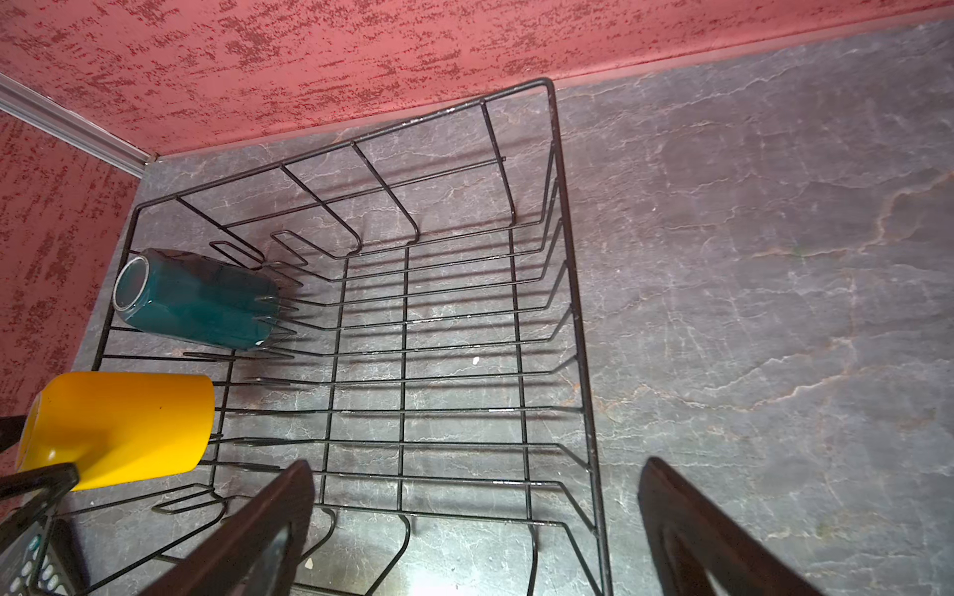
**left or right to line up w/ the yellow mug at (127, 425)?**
To bring the tool in line with the yellow mug at (127, 425), nudge it left.

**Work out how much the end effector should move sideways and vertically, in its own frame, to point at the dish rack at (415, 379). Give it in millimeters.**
The in-plane displacement from the gripper axis to the dish rack at (415, 379) amounts to 54 millimeters left and 122 millimeters down.

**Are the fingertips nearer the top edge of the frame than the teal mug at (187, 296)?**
No.

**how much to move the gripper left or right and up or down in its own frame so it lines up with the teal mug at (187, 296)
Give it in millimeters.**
The in-plane displacement from the gripper axis to the teal mug at (187, 296) amounts to 254 millimeters left and 48 millimeters down.

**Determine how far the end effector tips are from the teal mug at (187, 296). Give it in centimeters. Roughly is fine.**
The gap from the gripper tips to the teal mug at (187, 296) is around 33 centimeters.

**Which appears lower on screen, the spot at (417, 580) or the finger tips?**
The spot at (417, 580) is lower in the shot.

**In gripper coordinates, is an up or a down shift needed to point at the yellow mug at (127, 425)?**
In gripper coordinates, pointing straight at the yellow mug at (127, 425) requires the gripper to move down.

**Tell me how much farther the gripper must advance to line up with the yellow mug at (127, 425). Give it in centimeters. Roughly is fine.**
Projected onto the approach axis, the distance from the fingertips to the yellow mug at (127, 425) comes to 12 centimeters.

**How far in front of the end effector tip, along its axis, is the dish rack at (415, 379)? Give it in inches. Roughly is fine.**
Moving straight along its axis, the tool tip reaches the level of the dish rack at (415, 379) after 7 inches.

